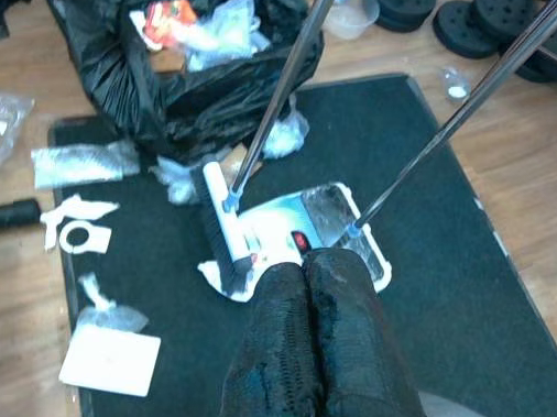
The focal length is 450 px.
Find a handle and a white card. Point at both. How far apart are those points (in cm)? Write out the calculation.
Handle: pixel (21, 212), depth ≈ 79.7 cm
White card: pixel (107, 360), depth ≈ 75.1 cm
Offset in the image plane ≈ 30.2 cm
Depth offset = 79.7 - 75.1 = 4.6 cm
Distance = sqrt(offset in the image plane^2 + depth offset^2) = sqrt(30.2^2 + 4.6^2) = 30.5 cm
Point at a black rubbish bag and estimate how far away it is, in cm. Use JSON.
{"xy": [183, 116], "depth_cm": 85.2}
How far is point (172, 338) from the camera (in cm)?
79.2
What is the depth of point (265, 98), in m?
0.912
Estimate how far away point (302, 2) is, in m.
0.909
